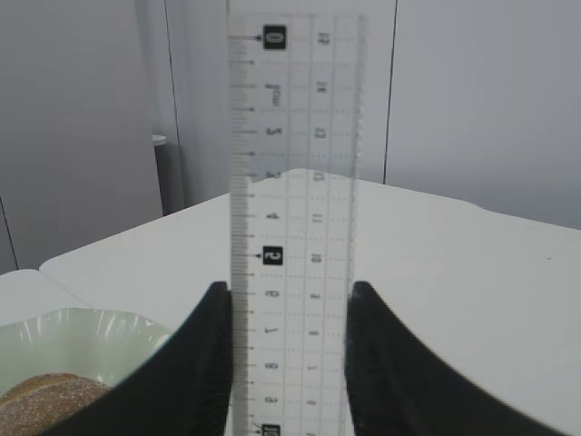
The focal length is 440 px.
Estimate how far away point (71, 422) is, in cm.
6.3
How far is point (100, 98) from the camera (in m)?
1.194
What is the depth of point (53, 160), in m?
1.141
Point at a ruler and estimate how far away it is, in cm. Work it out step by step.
Pixel: (295, 64)
Endpoints: (231, 224), (353, 224)
Size in the image = 353 − 231 = 122 px
True size ≈ 2.9 cm
Depth = focal length × true size / size in the image = 440 × 2.9 / 122 = 10.5 cm
